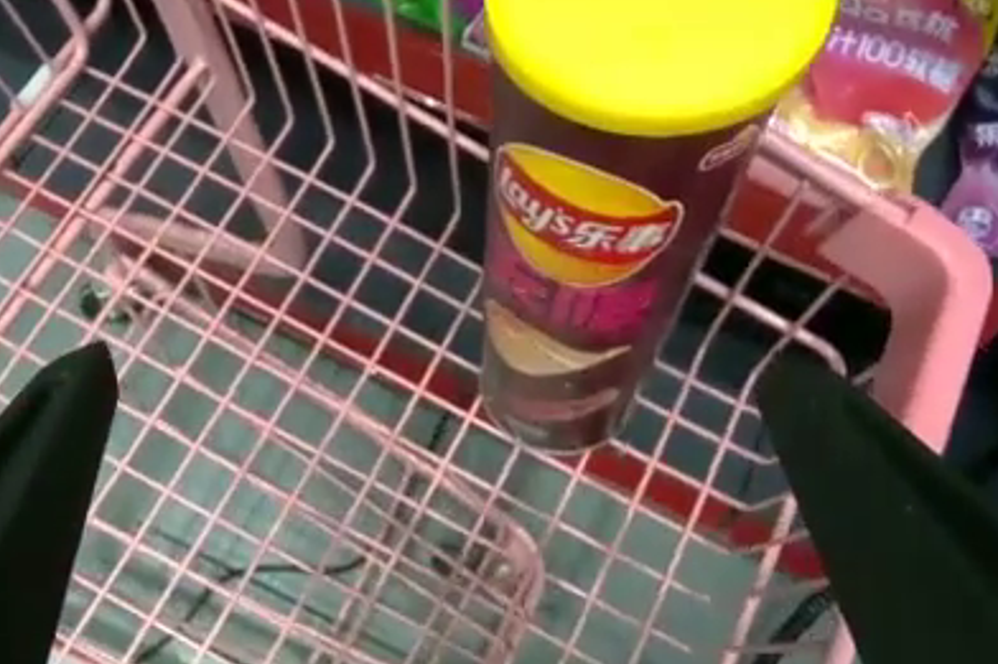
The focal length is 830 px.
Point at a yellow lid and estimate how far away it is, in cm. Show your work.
Location: (655, 34)
Opposite edges: (492, 39), (823, 39)
Size in pixels = 823 - 492 = 331 px
True size ≈ 6.0 cm
Depth = focal length * true size / size in pixels = 830 * 6.0 / 331 = 15.0 cm
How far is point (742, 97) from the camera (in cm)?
15.0
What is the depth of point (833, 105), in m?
0.474
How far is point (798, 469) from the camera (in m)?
0.115
